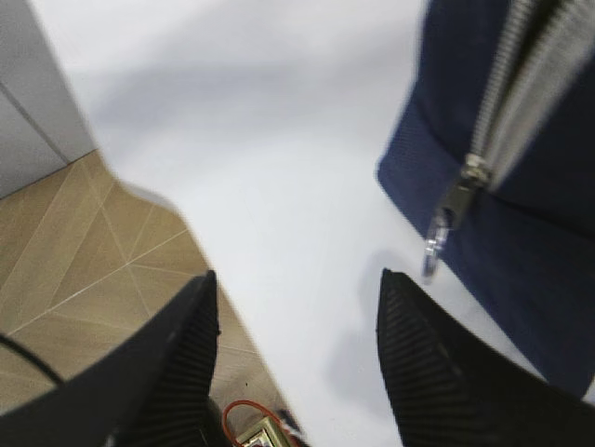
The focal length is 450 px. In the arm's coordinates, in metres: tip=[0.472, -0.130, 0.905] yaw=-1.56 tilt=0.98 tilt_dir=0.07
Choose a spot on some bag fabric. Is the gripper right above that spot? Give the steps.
Bag fabric: pixel (522, 249)
Going straight down, the gripper lands at: (313, 382)
Gap right in the image ≈ 0.077 m
Gap up in the image ≈ 0.028 m
Image right, in the arm's axes = (cos(yaw), sin(yaw)) = (cos(-1.56), sin(-1.56)) = (0.011, -1.000)
Image up, in the arm's axes = (-sin(yaw), cos(yaw)) = (1.000, 0.011)
Move = gap right · image right + gap up · image up = 0.077 · (0.011, -1.000) + 0.028 · (1.000, 0.011) = (0.029, -0.077) m
Goal = tip + move = (0.472, -0.130) + (0.029, -0.077) = (0.501, -0.207) m
Distance to move = √(0.029² + (-0.077)²) = 0.082 m
Lined up (within 0.02 m)? 0.082 ≥ 0.02, so no
